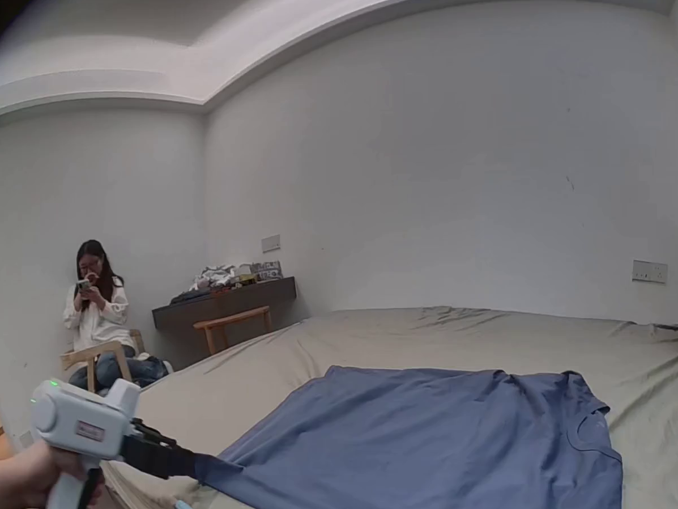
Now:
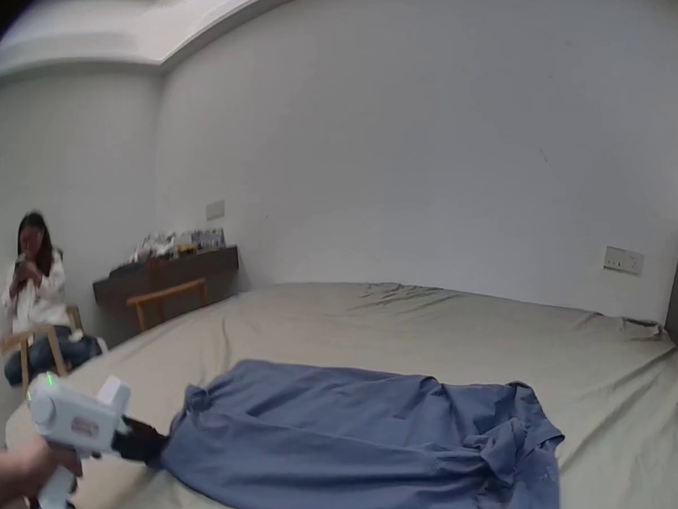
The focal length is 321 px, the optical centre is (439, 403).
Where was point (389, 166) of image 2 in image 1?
[433, 201]
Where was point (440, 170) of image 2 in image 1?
[480, 202]
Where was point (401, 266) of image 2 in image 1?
[450, 290]
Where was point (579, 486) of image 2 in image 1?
[622, 440]
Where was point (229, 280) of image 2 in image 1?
[287, 309]
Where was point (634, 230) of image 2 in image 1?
[656, 242]
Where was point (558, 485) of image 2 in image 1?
[609, 441]
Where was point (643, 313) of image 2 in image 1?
[672, 318]
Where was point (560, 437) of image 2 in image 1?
[606, 408]
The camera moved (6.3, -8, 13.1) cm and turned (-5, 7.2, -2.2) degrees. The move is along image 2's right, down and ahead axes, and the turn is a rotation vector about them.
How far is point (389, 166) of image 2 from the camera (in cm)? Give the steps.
Same point in image 1: (433, 201)
Lens distortion: too large to triangulate
Depth by eye ≈ 115.6 cm
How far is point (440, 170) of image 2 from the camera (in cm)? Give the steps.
Same point in image 1: (480, 202)
Lens distortion: too large to triangulate
Depth by eye ≈ 112.8 cm
